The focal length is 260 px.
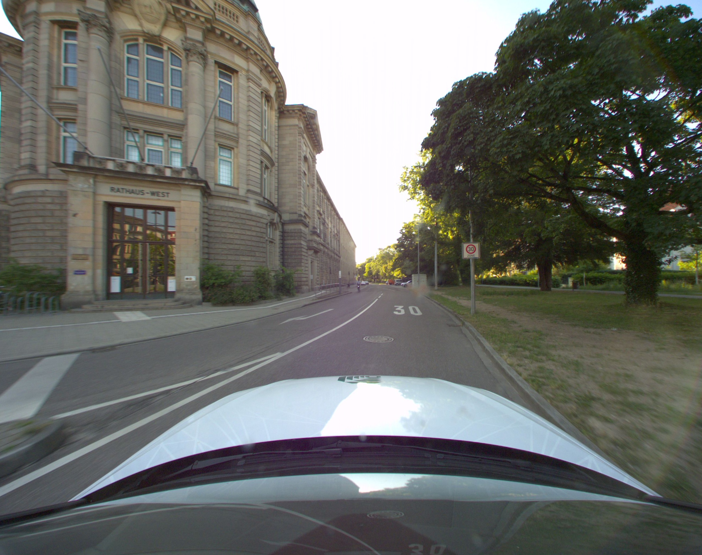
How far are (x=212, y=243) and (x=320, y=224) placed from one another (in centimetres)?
2296

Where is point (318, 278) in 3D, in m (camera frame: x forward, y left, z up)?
(31.32, 4.45, -0.37)

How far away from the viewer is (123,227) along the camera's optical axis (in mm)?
14144

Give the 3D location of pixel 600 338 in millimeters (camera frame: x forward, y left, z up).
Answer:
(6112, -5684, -1435)

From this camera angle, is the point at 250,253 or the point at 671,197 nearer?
the point at 671,197

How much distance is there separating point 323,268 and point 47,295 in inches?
1136

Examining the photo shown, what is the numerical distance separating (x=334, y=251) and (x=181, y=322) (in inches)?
1686

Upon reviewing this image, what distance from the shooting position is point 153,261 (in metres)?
14.5

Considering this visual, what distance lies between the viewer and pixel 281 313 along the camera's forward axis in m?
12.9

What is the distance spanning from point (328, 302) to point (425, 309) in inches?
301

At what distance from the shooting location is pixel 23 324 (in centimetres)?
955

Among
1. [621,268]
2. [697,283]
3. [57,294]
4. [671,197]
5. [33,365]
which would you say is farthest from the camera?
[697,283]

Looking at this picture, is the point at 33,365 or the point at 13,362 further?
the point at 13,362

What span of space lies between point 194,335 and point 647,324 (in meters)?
12.9

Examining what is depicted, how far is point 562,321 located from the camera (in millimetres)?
8626

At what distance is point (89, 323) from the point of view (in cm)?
974

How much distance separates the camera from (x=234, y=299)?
15092 mm

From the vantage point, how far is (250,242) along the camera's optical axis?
17.9 metres

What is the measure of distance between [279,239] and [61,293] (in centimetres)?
1276

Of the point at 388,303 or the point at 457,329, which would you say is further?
the point at 388,303

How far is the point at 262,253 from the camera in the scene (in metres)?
18.7

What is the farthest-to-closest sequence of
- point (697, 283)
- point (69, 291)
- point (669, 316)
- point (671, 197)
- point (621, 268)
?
point (697, 283) > point (69, 291) > point (621, 268) > point (669, 316) > point (671, 197)

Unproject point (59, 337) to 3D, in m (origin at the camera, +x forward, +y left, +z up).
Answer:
(7.51, 8.47, -1.73)
